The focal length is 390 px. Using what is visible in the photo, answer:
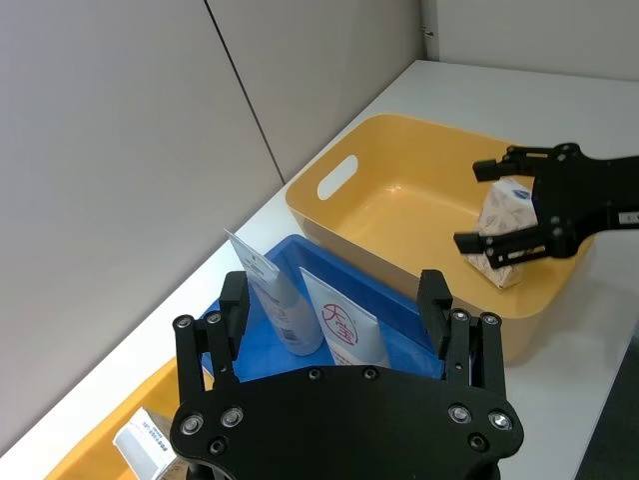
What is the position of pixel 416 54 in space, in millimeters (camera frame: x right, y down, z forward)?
(223, -422, 888)

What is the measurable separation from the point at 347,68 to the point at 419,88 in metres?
0.182

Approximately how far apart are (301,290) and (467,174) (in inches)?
10.18

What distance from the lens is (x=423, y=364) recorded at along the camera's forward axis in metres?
0.411

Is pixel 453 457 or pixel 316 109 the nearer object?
pixel 453 457

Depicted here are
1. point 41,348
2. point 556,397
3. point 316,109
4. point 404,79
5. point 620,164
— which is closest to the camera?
point 620,164

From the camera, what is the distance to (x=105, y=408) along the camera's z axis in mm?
453

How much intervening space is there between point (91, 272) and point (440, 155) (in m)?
0.448

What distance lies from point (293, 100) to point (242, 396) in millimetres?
586

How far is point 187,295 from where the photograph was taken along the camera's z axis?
1.783 ft

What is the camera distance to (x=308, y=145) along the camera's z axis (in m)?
0.706

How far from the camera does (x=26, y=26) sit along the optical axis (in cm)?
32.8

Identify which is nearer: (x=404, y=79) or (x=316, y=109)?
(x=316, y=109)

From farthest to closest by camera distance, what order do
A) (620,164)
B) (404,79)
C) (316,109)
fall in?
(404,79) → (316,109) → (620,164)

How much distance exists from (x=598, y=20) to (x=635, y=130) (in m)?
0.198

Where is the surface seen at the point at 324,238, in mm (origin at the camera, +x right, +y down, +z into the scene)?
(7, -2, 437)

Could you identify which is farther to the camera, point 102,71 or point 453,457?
point 102,71

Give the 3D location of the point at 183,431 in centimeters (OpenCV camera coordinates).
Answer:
(-3.7, 5.2, 10.5)

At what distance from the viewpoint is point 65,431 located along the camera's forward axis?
17.36 inches

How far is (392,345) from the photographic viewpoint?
43.2 cm

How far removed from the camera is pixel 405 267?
0.500 m

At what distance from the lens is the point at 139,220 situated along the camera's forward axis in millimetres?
480

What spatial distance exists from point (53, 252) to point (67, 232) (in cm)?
2.4
